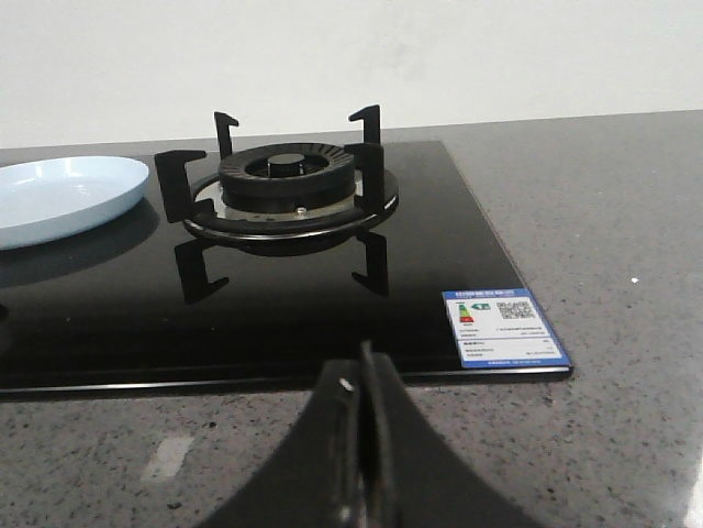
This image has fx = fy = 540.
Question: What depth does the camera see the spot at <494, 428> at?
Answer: 0.210 m

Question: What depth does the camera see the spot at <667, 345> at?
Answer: 0.253 m

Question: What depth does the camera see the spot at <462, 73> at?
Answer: 0.679 m

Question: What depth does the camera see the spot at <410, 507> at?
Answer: 0.064 m

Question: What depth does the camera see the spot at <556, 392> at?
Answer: 0.227 m

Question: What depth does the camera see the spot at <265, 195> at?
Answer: 0.397 m

